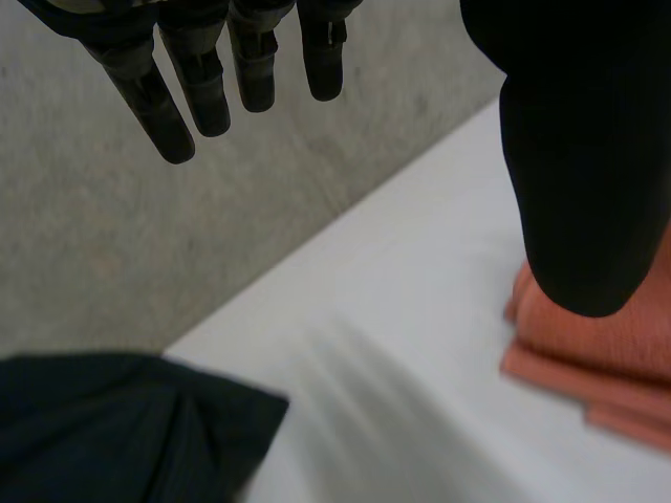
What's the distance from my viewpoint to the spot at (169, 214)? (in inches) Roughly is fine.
It's about 21 inches away.
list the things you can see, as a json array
["black robot fingers", "white surface", "dark cloth", "folded orange-red cloth", "grey floor"]
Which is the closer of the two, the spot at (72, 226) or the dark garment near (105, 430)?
The dark garment near (105, 430), it seems.
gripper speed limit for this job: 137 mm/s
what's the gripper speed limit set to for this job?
the gripper speed limit is 137 mm/s.
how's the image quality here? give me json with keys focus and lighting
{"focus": "blurry background, gripper fairly sharp", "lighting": "soft and a bit dim, with faint shadows on the white surface"}
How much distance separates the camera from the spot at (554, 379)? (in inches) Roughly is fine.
About 9 inches.
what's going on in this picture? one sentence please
a black robot hand hangs over a white surface with a dark cloth on one side and a folded orange-red cloth on the other, with a grey floor beyond.
